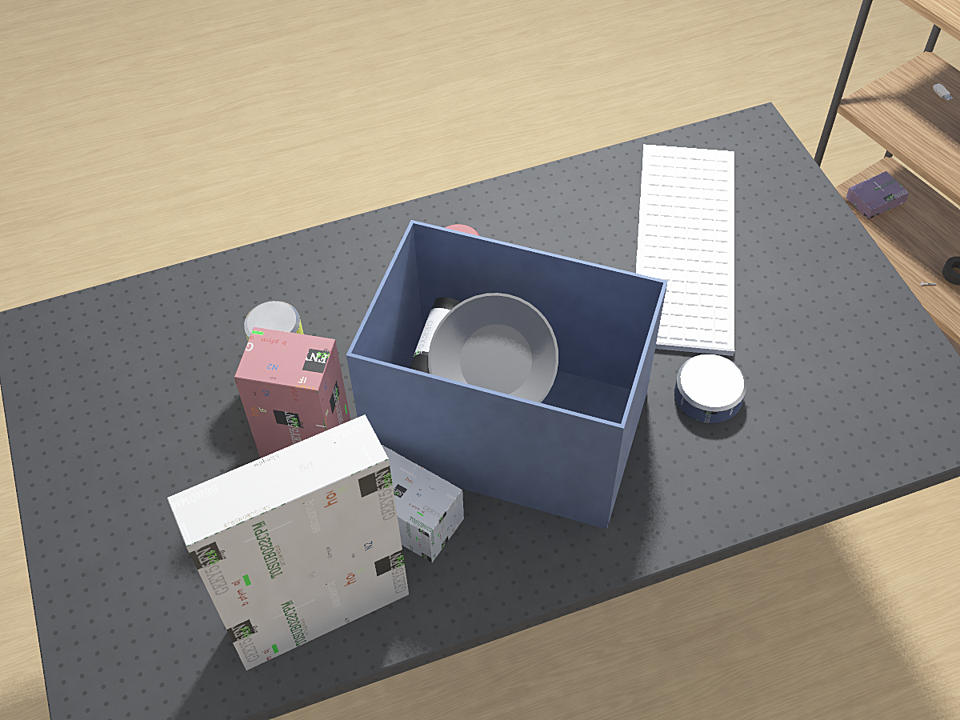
distance camera the keyboard @ (690, 245)
Tell me briefly.

Close to 158 centimeters.

Checking: how far is the box @ (290, 388) from pixel (309, 570)? Tell me briefly.

Looks like 21 centimeters.

Estimate how far the can @ (710, 389) lies from the plate @ (496, 346) in the physical scene. Tell me briefly.

Just about 28 centimeters.

Give me the range from the camera to the plate @ (496, 346). Tell me briefly.

Maybe 133 centimeters.

which is deeper the can @ (710, 389) or pixel (350, 570)
Answer in a sentence.

The can @ (710, 389) is farther.

What's farther from the viewpoint: pixel (309, 570) or pixel (259, 418)? Tell me briefly.

pixel (259, 418)

Pixel (778, 183) or the box @ (290, 388), which one's closer? Answer in a sentence.

The box @ (290, 388) is the nearer one.

